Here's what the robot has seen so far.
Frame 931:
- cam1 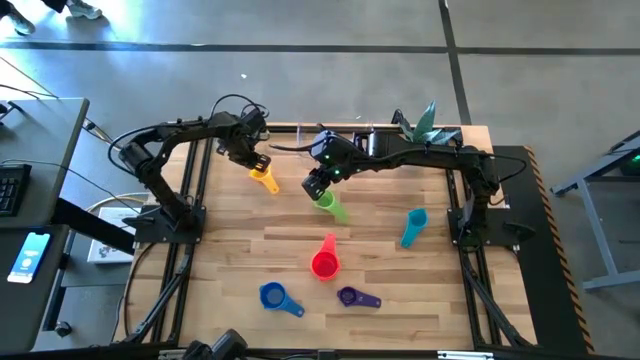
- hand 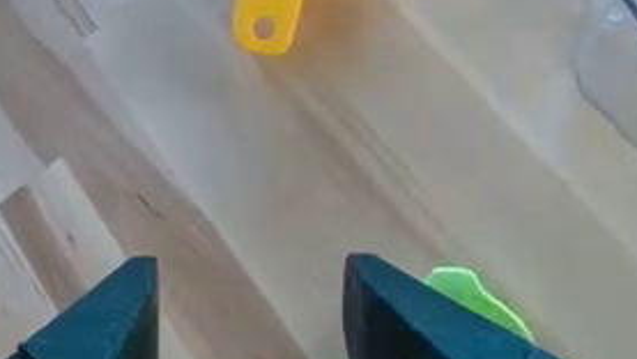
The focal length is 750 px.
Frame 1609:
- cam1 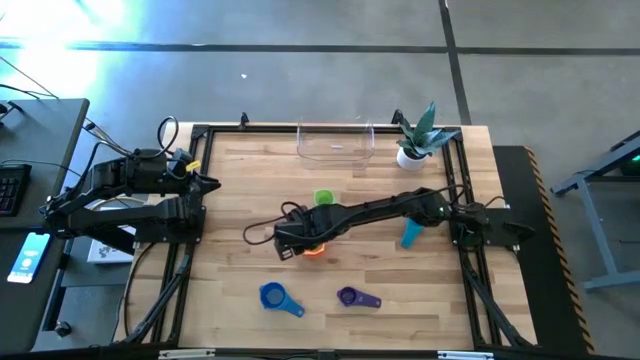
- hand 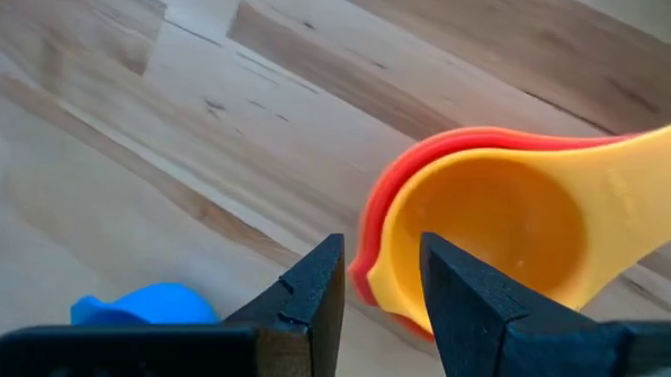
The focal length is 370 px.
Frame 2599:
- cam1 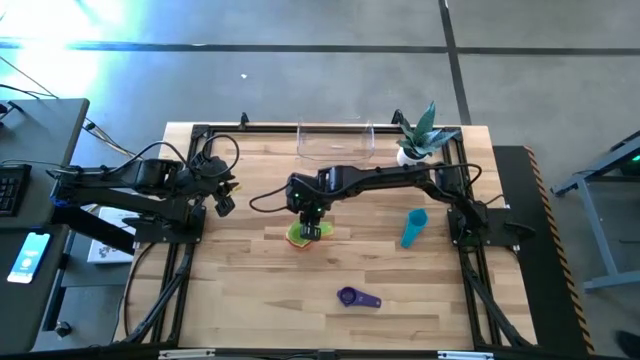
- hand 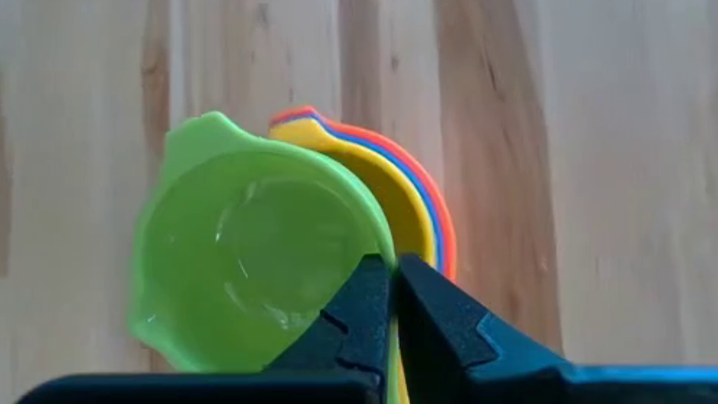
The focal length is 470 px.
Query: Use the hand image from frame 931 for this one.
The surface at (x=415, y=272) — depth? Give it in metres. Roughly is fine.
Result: 0.34 meters.
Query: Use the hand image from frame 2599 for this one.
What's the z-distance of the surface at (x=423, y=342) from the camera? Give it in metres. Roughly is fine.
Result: 0.08 meters.
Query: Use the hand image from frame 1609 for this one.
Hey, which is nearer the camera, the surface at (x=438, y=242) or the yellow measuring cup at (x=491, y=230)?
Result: The surface at (x=438, y=242).
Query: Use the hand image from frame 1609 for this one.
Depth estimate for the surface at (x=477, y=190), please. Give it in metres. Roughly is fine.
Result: 0.14 meters.
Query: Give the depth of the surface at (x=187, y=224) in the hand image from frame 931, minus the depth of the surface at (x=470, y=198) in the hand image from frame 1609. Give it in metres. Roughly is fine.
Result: 0.21 meters.
